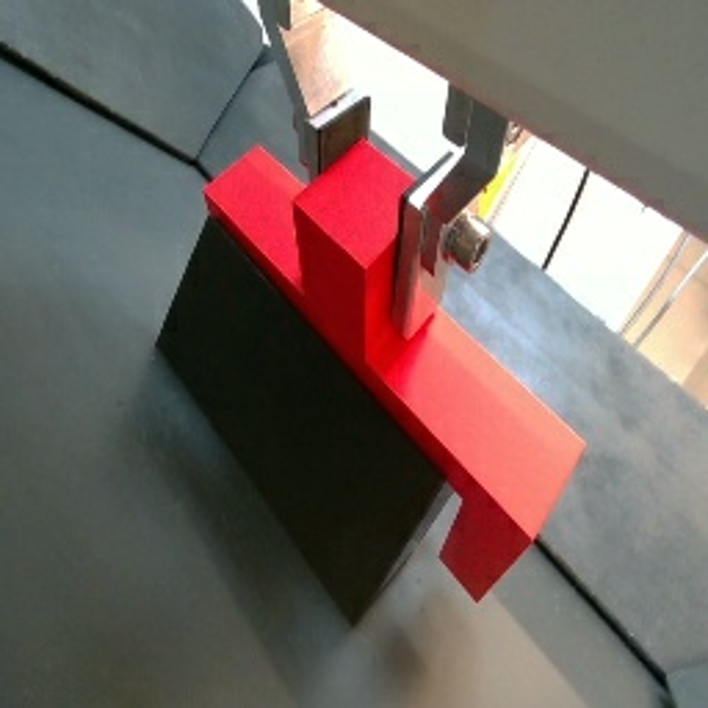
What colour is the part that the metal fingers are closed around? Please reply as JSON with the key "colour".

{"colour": "red"}

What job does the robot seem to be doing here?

It seems to be placing a part onto a black block, or lifting it off.

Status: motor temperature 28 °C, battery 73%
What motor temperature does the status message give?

28 °C

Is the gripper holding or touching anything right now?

Yes, its metal fingers are around the raised middle of a red, angular piece.

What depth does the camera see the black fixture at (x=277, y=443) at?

15.6 centimetres

